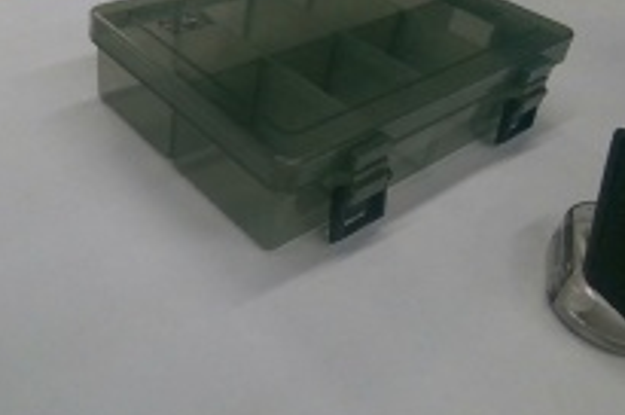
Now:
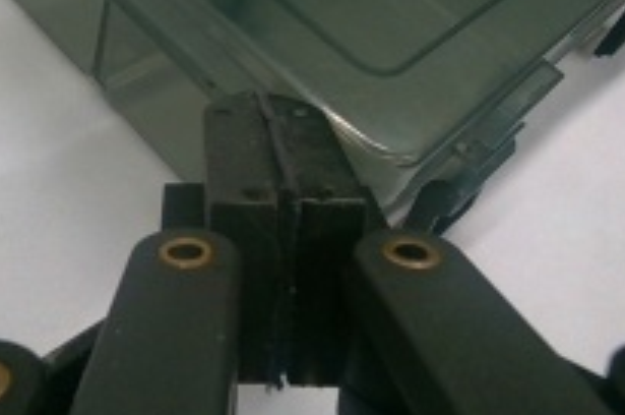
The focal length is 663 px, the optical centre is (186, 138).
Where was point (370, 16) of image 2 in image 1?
[300, 109]
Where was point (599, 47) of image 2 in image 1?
[497, 137]
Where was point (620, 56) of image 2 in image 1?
[517, 143]
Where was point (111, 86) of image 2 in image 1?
[180, 162]
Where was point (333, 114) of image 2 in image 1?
[272, 146]
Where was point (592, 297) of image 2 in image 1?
[465, 265]
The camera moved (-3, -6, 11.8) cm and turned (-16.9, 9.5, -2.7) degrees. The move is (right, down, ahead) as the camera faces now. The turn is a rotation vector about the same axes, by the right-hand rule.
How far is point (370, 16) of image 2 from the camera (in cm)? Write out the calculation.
Match in image 1: (300, 109)
Lens distortion: small
Without the rotation = (300, 109) rotated by (16.9, -9.5, 2.7) degrees = (198, -91)
Shift in x = 198 − 370 = -172 px
Pixels from centre = 198 − 186 = 12 px
Depth = (focal length × move right − pixels from centre × move ahead) ÷ shift = (663 × (-3) − 12 × 11.8) ÷ (-172) = (-1989 − 141.6) ÷ (-172) = -2130.6 ÷ (-172) = 12.4 cm
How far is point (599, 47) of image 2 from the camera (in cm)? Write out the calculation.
Match in image 1: (497, 137)
Lens distortion: small
Without the rotation = (497, 137) rotated by (16.9, -9.5, 2.7) degrees = (385, -46)
Shift in x = 385 − 599 = -214 px
Pixels from centre = 385 − 186 = 199 px
Depth = (focal length × move right − pixels from centre × move ahead) ÷ shift = (663 × (-3) − 199 × 11.8) ÷ (-214) = (-1989 − 2348.2) ÷ (-214) = -4337.2 ÷ (-214) = 20.3 cm
